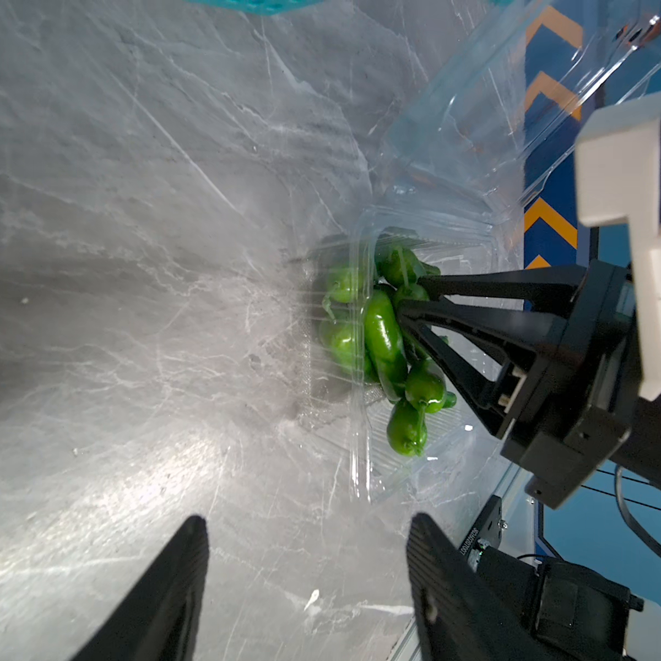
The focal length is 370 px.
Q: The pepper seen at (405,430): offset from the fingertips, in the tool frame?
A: 0.052 m right, 0.053 m down, 0.096 m forward
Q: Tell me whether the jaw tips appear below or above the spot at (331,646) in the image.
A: above
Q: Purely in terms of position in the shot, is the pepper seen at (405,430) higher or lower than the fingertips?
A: higher
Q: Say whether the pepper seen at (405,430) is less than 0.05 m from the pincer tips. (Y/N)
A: N
